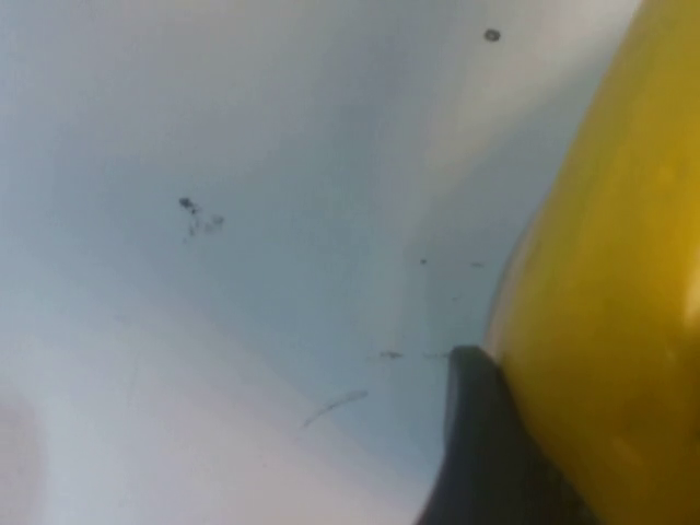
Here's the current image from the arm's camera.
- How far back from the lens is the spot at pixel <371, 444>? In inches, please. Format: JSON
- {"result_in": 8}
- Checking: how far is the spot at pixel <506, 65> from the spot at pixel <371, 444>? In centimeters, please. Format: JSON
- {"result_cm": 12}
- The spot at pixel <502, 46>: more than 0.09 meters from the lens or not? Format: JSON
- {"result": true}
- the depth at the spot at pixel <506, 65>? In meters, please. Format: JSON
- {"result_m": 0.18}
